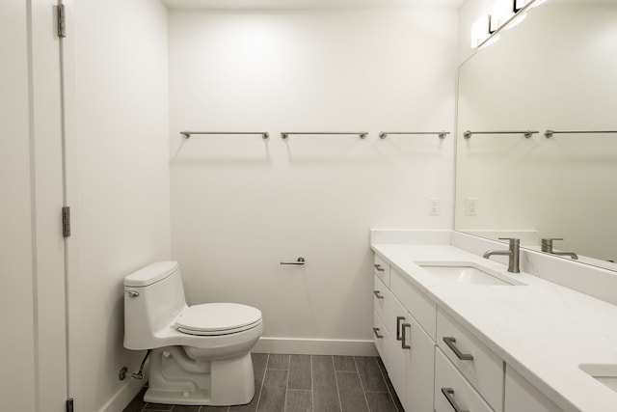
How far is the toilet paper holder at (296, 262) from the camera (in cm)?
202.3
